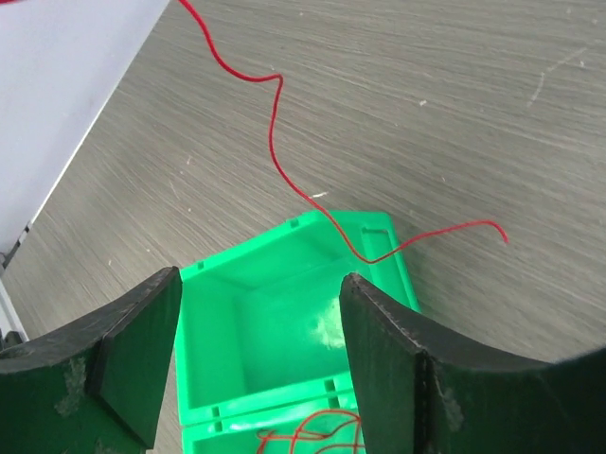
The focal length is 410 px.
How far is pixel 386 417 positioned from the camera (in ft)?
0.316

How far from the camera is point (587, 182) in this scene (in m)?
0.293

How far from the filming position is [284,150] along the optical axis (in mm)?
424

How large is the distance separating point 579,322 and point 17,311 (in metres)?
0.674

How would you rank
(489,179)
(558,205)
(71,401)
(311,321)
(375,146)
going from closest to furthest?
(71,401)
(558,205)
(489,179)
(311,321)
(375,146)

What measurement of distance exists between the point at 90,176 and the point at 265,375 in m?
0.418

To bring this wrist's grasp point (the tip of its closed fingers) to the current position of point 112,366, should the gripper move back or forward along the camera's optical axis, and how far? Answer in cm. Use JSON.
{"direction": "back", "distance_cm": 6.6}

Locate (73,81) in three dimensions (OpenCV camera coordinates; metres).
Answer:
(-0.384, -0.243, 0.651)

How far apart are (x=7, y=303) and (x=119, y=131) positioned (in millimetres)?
319

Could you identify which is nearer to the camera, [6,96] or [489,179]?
[489,179]

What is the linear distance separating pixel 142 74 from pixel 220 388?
48.5cm

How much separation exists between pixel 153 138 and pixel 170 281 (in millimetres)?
453

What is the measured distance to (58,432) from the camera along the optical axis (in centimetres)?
6.1

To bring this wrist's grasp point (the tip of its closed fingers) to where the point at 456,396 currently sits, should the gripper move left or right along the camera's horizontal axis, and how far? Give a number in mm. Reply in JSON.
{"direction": "right", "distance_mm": 39}

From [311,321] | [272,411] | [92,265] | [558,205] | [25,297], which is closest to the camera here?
[272,411]

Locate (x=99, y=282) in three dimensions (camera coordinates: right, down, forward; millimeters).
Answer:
(-260, 71, 501)

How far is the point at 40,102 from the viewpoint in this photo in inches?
24.76

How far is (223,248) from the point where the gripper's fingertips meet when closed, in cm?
28.2

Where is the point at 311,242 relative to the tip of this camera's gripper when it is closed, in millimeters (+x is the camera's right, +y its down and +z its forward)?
(22, -8, 171)

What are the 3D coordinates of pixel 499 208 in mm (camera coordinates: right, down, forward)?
(143, -13, 313)

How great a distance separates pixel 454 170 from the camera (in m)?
0.337

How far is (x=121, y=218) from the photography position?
1.701 ft

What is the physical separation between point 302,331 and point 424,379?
0.932 ft

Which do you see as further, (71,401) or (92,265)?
(92,265)

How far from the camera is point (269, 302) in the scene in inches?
14.77

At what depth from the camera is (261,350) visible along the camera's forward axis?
1.193 feet

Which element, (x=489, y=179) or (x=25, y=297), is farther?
(x=25, y=297)
